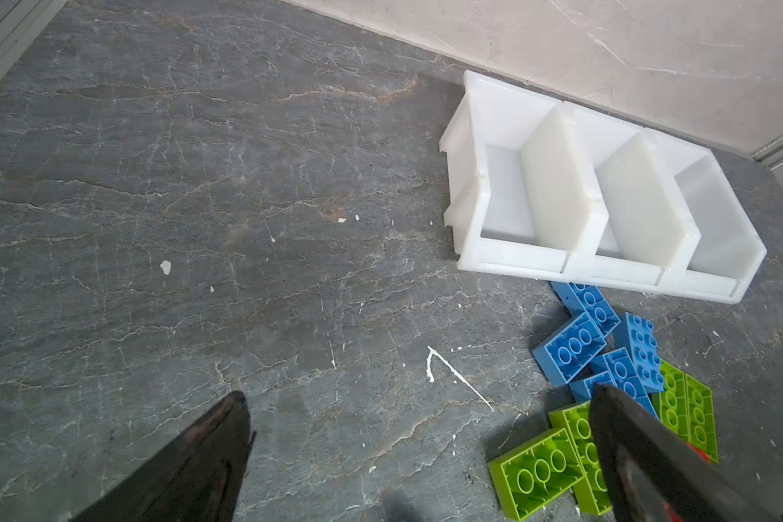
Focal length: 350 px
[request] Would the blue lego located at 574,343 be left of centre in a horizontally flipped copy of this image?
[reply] yes
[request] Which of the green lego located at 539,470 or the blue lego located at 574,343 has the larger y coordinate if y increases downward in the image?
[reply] the green lego
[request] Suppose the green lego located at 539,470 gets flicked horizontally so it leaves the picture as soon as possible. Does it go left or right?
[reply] right
